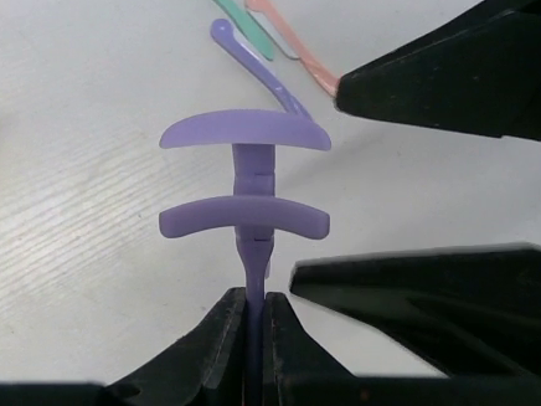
Which one is deeper in the image, the spot at pixel 506,195 or the spot at pixel 259,137?
The spot at pixel 506,195
Give the depth of the spot at pixel 9,193 relative to the camera. (in centimeters) A rough figure will do. Spell it out.
Thirty centimetres
Which lies at a shorter distance from the camera: the spot at pixel 195,91 or the spot at pixel 371,312?
The spot at pixel 371,312
between the purple curler at 243,175 and the spot at pixel 262,0 which is further from camera
The spot at pixel 262,0
